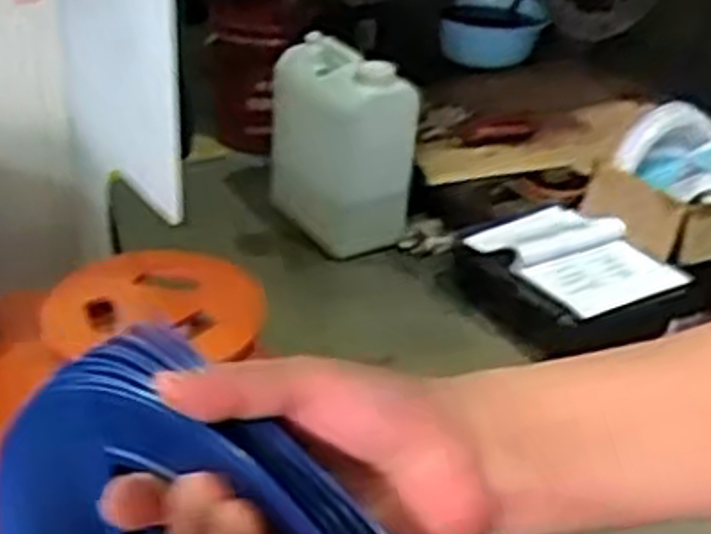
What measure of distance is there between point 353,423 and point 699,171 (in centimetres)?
187.5

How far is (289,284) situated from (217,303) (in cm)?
78.6

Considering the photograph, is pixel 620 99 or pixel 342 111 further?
pixel 620 99

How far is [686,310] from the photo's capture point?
2.03 metres

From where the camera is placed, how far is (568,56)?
2.61 m

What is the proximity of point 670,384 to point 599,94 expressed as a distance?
2295 millimetres

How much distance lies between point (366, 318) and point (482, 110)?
0.62 metres

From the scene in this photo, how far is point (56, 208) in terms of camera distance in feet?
4.74

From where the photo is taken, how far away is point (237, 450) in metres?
0.35

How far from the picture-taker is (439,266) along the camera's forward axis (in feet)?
7.36

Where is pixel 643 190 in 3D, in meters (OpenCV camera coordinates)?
(0.550, -0.144, 2.095)

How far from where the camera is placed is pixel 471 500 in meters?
0.36

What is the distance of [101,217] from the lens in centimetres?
147.1

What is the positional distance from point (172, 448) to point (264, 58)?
6.874 ft

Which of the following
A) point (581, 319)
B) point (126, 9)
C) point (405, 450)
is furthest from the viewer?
point (581, 319)

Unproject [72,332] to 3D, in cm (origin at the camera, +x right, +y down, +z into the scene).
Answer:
(-33.4, 7.7, 121.3)

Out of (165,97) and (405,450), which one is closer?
(405,450)

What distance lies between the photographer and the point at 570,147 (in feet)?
7.54

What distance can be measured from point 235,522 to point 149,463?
0.233 feet

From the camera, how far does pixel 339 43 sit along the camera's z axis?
7.289 feet

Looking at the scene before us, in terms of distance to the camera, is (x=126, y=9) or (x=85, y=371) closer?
(x=85, y=371)

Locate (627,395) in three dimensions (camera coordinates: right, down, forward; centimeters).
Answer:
(9.4, 4.5, 37.6)

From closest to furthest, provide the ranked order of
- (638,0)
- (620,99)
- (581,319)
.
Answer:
(581,319)
(638,0)
(620,99)
